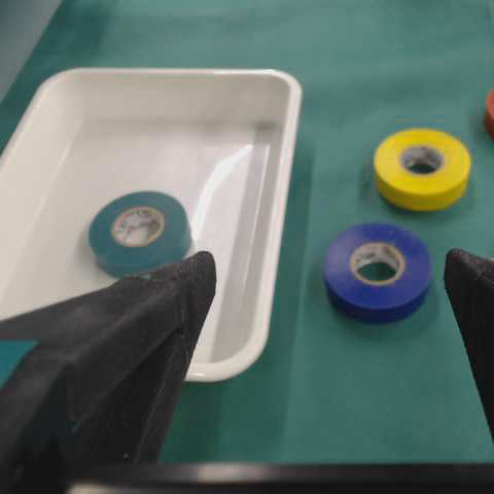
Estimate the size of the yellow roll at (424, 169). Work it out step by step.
True span ≈ 7.3 cm
Edge pixels: (375, 169), (469, 169)
Span in pixels = 469 - 375 = 94 px
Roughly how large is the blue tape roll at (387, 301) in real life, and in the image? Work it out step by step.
True span ≈ 7.3 cm
Edge pixels: (324, 273), (431, 273)
Span in pixels = 431 - 324 = 107 px
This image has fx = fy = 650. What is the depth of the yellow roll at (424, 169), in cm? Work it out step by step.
Depth = focal length · true span / span in pixels = 650 · 7.3 / 94 = 50.5 cm
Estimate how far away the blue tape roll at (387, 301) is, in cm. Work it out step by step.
Depth = focal length · true span / span in pixels = 650 · 7.3 / 107 = 44.3 cm
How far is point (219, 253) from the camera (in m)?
0.484
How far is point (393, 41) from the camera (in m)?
0.649
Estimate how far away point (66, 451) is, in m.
0.090
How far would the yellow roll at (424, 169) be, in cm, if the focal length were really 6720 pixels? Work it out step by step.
Depth = focal length · true span / span in pixels = 6720 · 7.3 / 94 = 521.9 cm
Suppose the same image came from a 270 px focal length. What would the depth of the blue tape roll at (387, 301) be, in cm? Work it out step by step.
Depth = focal length · true span / span in pixels = 270 · 7.3 / 107 = 18.4 cm
